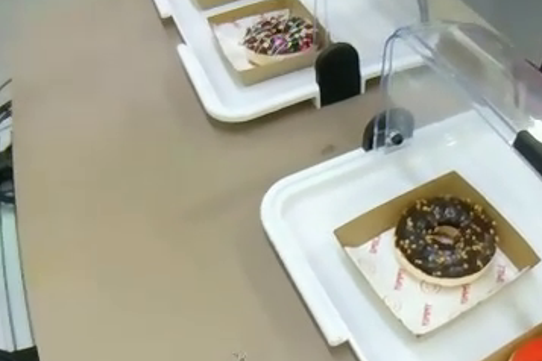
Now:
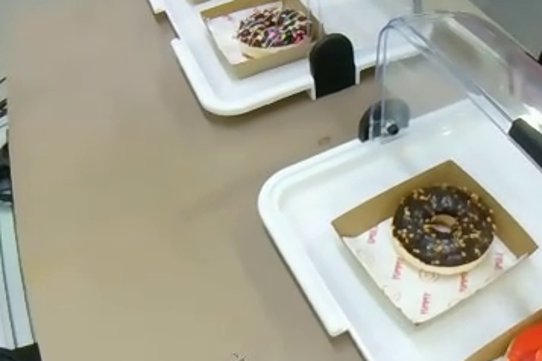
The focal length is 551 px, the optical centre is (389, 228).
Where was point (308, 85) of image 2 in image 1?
[314, 93]
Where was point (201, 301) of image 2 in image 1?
[201, 307]
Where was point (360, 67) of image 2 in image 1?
[365, 76]
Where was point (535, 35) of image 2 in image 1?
[536, 45]
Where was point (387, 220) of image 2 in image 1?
[390, 230]
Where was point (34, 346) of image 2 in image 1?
[33, 349]
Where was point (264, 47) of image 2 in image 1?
[270, 55]
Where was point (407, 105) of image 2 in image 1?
[412, 115]
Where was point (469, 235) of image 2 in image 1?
[472, 247]
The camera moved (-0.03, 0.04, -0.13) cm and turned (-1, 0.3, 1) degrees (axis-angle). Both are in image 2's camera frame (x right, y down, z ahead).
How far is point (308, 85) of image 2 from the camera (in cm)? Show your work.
Match in image 1: (314, 93)
Lens distortion: small
With the camera's turn undone = (314, 93) rotated by (1, -0.3, -1) degrees = (308, 84)
Disparity in y = 84 - 85 = -1 px, too small to triangulate
Estimated depth ≈ 61.3 cm
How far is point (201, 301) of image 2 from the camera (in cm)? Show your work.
Match in image 1: (201, 307)
Lens distortion: too large to triangulate
Estimated depth ≈ 47.7 cm
